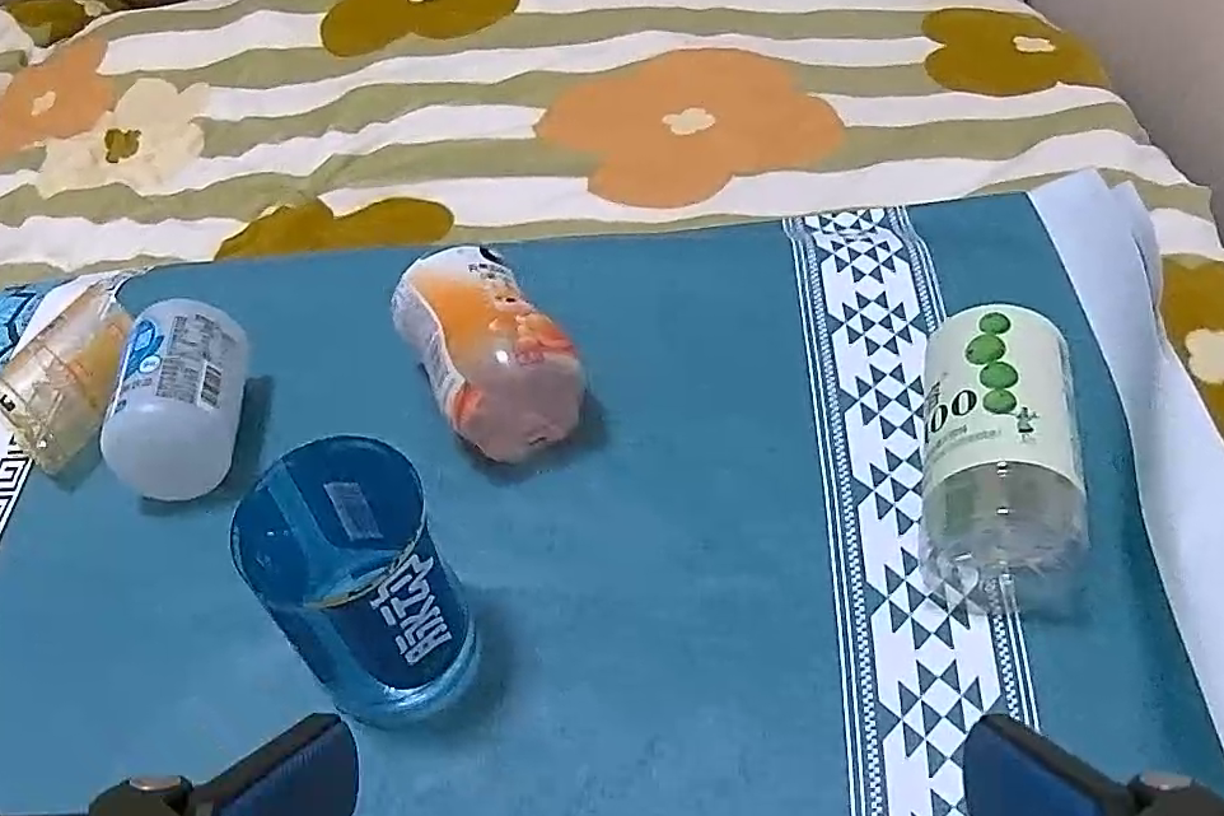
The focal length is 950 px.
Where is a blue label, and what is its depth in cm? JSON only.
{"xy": [409, 626], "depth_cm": 29.5}
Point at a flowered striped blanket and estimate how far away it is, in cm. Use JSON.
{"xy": [599, 80], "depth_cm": 92.4}
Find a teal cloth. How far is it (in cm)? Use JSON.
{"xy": [649, 793], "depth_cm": 31.1}
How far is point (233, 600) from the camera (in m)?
0.366
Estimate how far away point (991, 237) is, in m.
0.472
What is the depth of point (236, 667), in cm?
34.7
